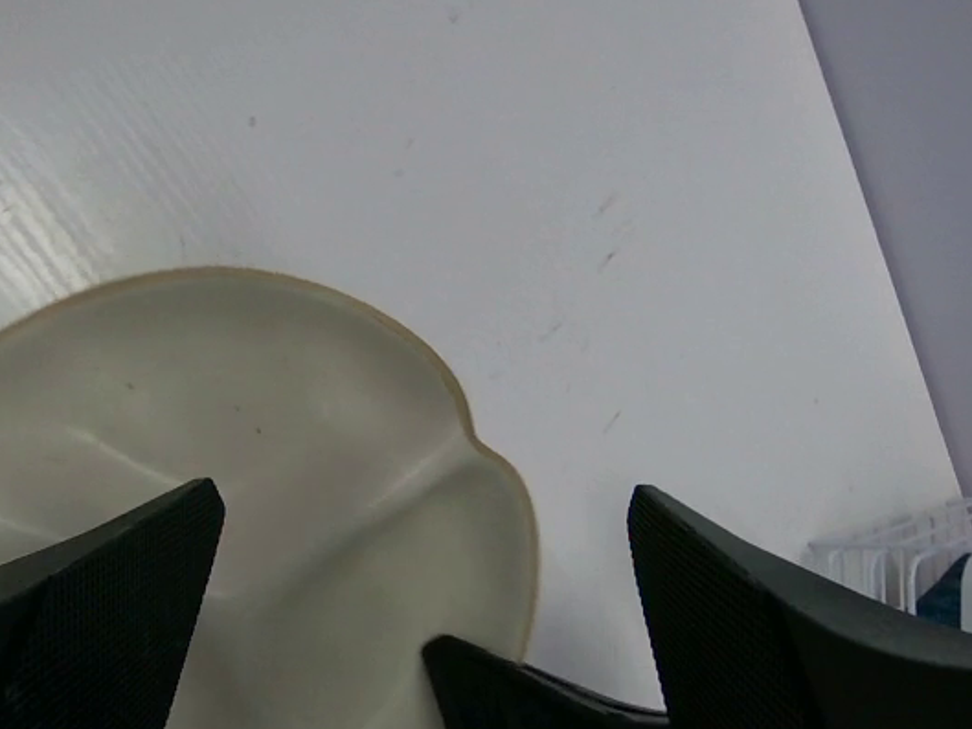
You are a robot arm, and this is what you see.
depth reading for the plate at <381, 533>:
279 mm.
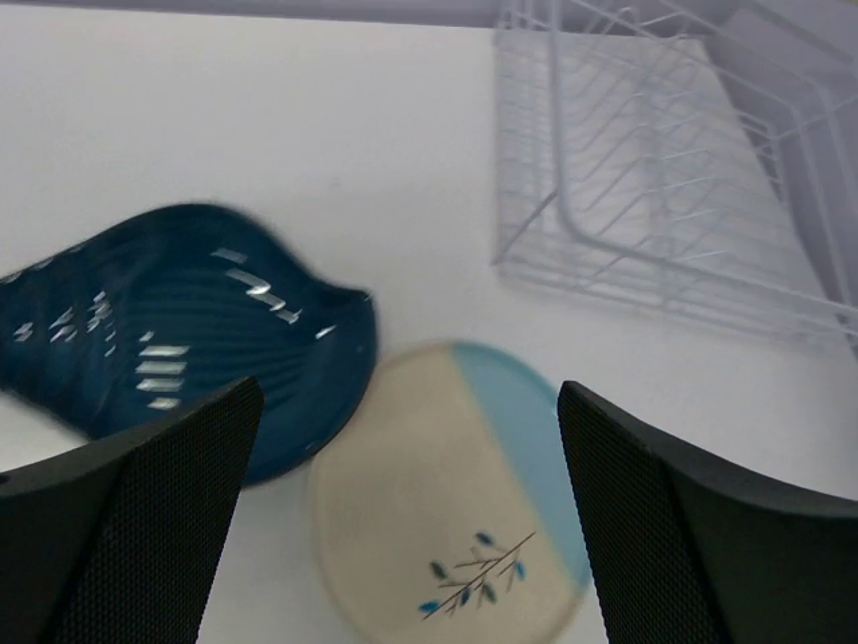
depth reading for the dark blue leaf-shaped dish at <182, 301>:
296 mm.
